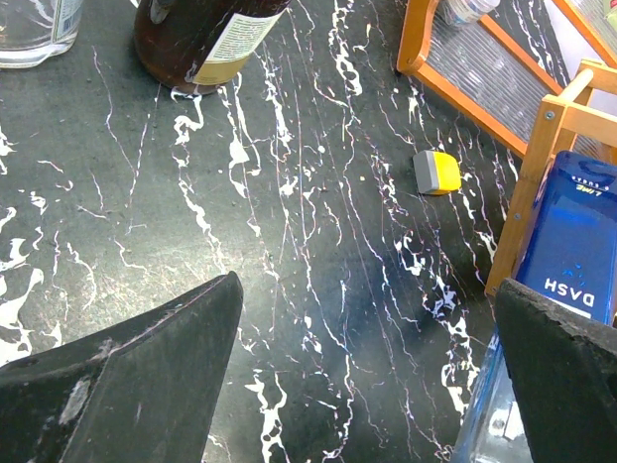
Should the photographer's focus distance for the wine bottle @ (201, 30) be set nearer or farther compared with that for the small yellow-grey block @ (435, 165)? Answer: nearer
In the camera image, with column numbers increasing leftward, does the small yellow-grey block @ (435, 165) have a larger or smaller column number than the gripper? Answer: smaller
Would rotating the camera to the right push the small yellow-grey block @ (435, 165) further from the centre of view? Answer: no
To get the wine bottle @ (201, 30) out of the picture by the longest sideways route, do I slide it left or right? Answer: right
